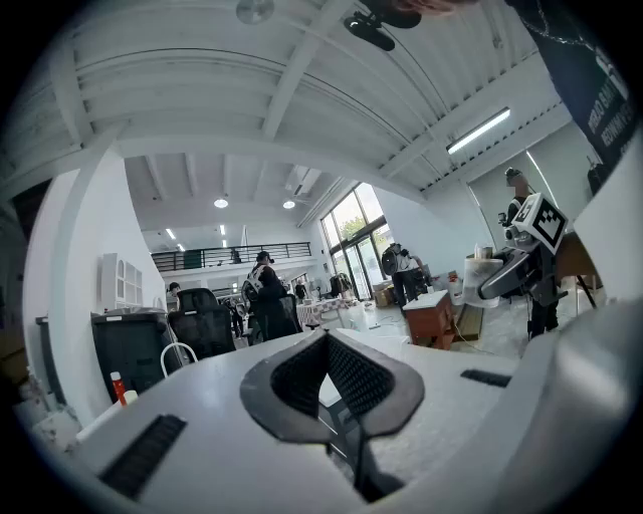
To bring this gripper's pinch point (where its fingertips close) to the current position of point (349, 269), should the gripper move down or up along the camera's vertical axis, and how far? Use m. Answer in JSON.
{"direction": "down", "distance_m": 0.514}

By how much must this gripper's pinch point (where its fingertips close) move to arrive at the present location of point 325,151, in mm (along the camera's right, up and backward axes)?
(17, 1344, -1531)

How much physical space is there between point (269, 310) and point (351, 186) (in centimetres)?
555.5

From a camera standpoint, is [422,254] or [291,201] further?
[291,201]

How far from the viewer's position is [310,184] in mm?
5929

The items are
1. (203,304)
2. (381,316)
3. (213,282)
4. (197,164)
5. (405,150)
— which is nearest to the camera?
(203,304)

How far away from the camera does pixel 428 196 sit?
3409 millimetres

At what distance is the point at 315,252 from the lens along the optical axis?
291.92 inches

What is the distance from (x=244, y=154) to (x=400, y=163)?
7.433 ft

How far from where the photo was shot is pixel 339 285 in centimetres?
597.3

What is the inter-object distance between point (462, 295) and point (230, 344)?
405.5 centimetres

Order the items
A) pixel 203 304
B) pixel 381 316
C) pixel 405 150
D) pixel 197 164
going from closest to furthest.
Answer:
pixel 203 304, pixel 405 150, pixel 381 316, pixel 197 164

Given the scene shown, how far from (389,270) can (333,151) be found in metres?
2.373

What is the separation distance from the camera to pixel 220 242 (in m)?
5.995

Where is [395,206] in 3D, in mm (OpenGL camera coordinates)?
(2202, 1524, -4246)

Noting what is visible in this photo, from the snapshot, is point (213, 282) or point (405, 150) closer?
point (405, 150)

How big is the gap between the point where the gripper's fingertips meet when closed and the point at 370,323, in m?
3.571

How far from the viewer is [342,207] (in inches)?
252.83

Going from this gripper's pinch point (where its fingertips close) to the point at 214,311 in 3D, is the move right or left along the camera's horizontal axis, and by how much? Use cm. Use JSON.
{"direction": "left", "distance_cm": 79.8}

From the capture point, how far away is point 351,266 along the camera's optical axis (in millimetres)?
6305

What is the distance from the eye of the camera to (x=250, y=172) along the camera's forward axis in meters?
5.038

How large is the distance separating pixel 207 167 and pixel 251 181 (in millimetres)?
1783

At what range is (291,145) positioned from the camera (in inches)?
54.22

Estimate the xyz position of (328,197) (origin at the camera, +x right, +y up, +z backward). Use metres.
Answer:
(0.209, 2.449, -6.041)

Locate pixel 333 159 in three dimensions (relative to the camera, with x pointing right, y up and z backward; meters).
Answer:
(0.125, 1.210, -1.696)

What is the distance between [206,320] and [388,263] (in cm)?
297.0

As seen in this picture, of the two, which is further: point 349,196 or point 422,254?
point 349,196
